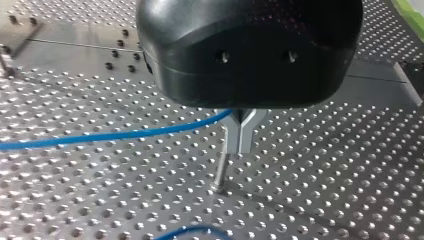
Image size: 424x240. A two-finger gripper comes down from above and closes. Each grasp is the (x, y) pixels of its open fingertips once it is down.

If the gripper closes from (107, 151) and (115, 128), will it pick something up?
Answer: Yes

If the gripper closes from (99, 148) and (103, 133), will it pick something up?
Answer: Yes

